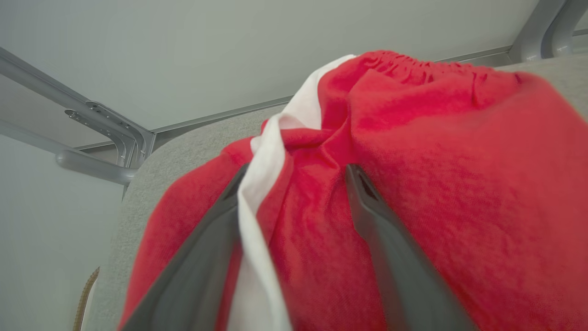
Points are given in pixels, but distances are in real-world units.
Based on this photo, what's the distance between the spot at (71, 256) and the spot at (229, 54)? Around 46.4 cm
What's the as-the-crow-flies distance from the spot at (270, 49) to the spot at (368, 12)? Around 16.2 cm
Does the spot at (65, 246) fall at a range of less than 70 cm from the camera? Yes
